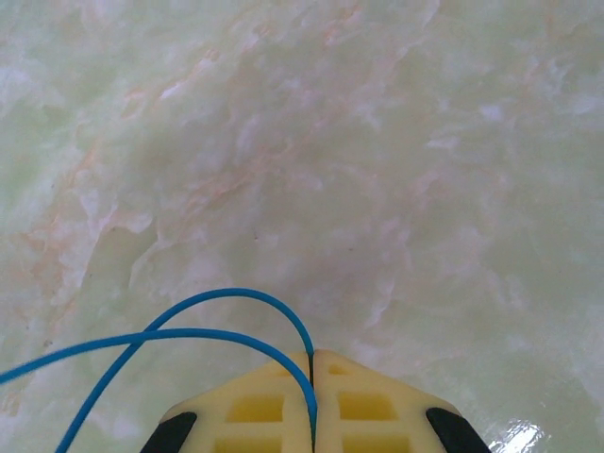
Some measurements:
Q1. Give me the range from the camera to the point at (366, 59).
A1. 191 mm

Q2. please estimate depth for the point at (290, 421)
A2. 61 mm

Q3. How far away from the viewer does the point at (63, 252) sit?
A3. 187 mm

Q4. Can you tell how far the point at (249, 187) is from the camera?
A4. 182 mm

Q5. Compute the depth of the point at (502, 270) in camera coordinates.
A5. 155 mm

